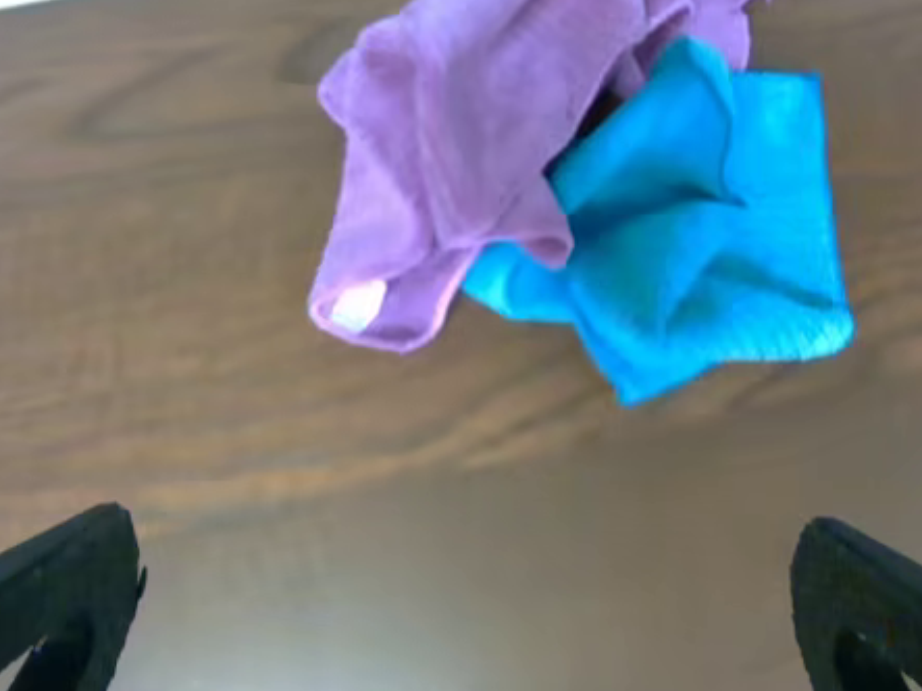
[INFO] tool tip to the cloth at <696, 288>: 24.8cm
